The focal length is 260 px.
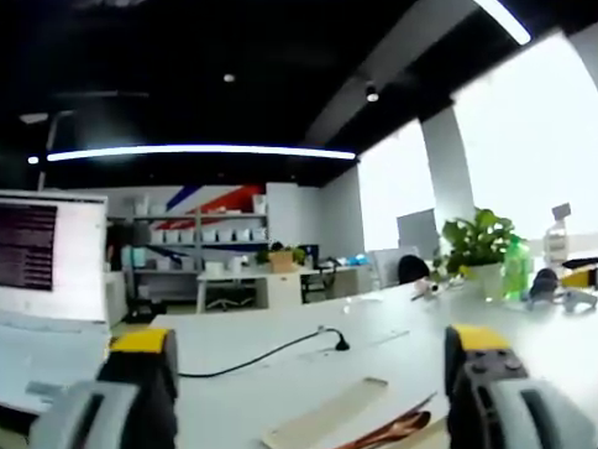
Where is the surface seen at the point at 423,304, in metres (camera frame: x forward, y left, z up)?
(0.894, -0.483, -0.319)

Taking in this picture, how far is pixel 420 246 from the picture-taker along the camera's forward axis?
2837mm

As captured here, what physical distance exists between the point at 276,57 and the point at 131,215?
4.211 meters

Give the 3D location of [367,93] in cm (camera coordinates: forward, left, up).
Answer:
(251.7, -74.6, 144.5)

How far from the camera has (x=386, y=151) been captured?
3.954 m

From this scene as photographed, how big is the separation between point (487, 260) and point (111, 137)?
15.288 feet

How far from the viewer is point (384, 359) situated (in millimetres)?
481

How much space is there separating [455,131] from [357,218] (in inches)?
100.54

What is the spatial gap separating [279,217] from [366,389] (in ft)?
16.854

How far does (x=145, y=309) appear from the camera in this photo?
10.820ft

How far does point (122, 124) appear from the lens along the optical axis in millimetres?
2931

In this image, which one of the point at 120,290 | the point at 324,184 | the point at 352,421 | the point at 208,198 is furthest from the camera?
the point at 324,184

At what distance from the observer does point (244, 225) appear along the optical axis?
5.256 metres

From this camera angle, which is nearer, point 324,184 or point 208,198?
point 208,198

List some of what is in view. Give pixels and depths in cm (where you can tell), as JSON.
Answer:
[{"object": "brown utensils", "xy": [365, 443]}, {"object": "lid", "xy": [325, 414], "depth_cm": 30.7}, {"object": "laptop", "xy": [24, 264]}, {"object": "wide white worktop", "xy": [281, 387], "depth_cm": 40.4}, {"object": "black cable", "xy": [268, 353]}]

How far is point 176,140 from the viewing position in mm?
3721

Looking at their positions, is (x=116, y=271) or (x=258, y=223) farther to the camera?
(x=258, y=223)

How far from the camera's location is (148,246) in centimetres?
454.2
